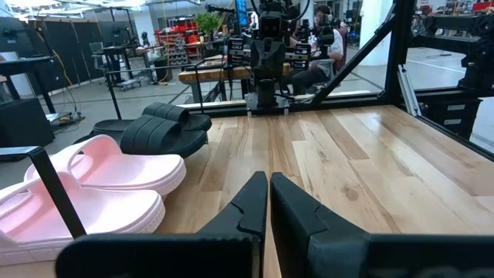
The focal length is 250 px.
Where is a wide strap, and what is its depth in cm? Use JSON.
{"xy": [167, 111], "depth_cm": 50.1}
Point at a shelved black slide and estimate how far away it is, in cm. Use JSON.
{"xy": [153, 135], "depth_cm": 41.0}
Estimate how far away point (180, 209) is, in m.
0.381
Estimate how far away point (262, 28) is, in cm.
60.1
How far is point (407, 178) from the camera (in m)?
0.403
